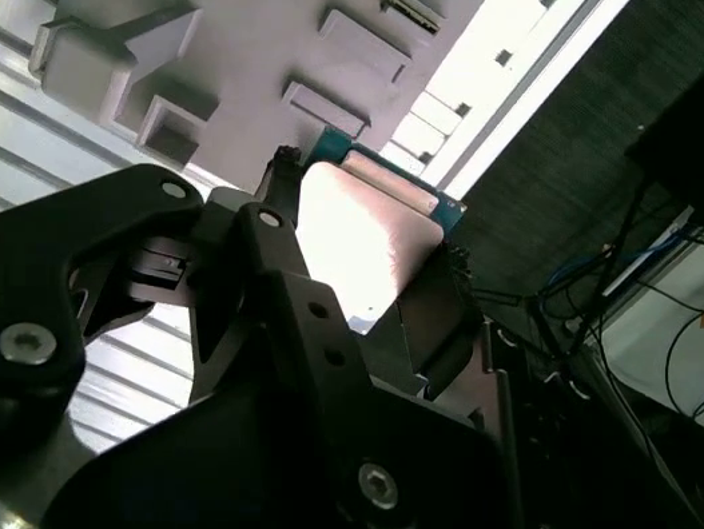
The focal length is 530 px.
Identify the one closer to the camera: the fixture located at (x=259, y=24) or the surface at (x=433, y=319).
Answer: The surface at (x=433, y=319), I think.
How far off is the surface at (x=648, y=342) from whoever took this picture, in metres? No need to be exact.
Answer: 1.37m from the camera.
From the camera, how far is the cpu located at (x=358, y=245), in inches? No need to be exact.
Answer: Roughly 6in from the viewpoint.
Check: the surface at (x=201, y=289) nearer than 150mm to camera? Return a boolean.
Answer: True
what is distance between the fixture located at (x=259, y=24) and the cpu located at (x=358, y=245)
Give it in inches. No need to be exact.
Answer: 9in
